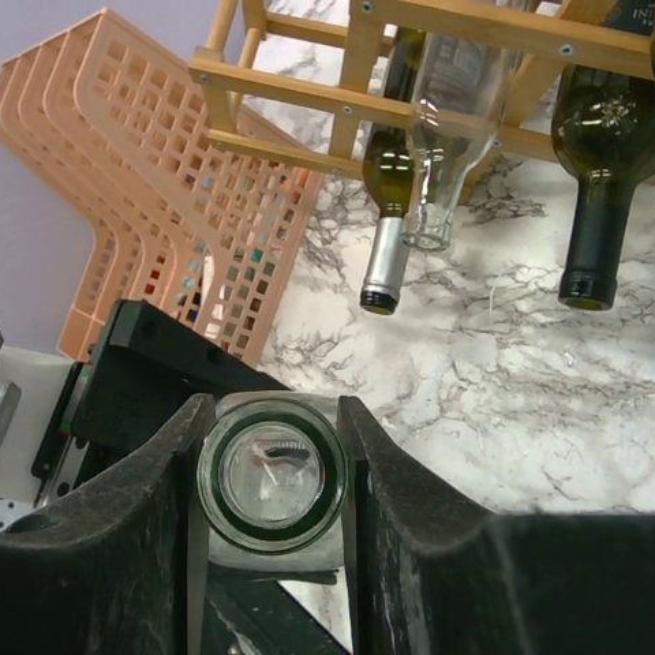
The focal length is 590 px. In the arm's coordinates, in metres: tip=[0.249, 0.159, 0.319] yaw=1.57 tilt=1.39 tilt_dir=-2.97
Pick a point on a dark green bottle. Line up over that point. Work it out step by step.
Dark green bottle: pixel (620, 128)
Going straight down, the gripper lands at: (653, 523)
Error right in the picture ≈ 0.060 m (as if seen from straight overhead; perspective puts the point's pixel left of the landing spot)
Error up in the picture ≈ 0.194 m
Picture right, in the arm's axes = (cos(yaw), sin(yaw)) = (cos(1.57), sin(1.57)) = (0.001, 1.000)
Picture up, in the arm's axes = (-sin(yaw), cos(yaw)) = (-1.000, 0.001)
Move = error right · picture right + error up · picture up = 0.060 · (0.001, 1.000) + 0.194 · (-1.000, 0.001) = (-0.194, 0.060) m
Target = tip + move = (0.249, 0.159) + (-0.194, 0.060) = (0.055, 0.219) m
Distance to move = √((-0.194)² + 0.060²) = 0.203 m
Lined up to begin with (within 0.02 m)? 0.203 ≥ 0.02, so no
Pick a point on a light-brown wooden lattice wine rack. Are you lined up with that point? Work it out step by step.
Light-brown wooden lattice wine rack: pixel (558, 40)
Going straight down, the gripper lands at: (653, 523)
Error right in the picture ≈ 0.057 m (as if seen from straight overhead; perspective puts the point's pixel left of the landing spot)
Error up in the picture ≈ 0.205 m
Picture right, in the arm's axes = (cos(yaw), sin(yaw)) = (cos(1.57), sin(1.57)) = (0.001, 1.000)
Picture up, in the arm's axes = (-sin(yaw), cos(yaw)) = (-1.000, 0.001)
Move = error right · picture right + error up · picture up = 0.057 · (0.001, 1.000) + 0.205 · (-1.000, 0.001) = (-0.205, 0.057) m
Target = tip + move = (0.249, 0.159) + (-0.205, 0.057) = (0.044, 0.216) m
Distance to move = √((-0.205)² + 0.057²) = 0.213 m
Lined up (within 0.02 m)? 0.213 ≥ 0.02, so no
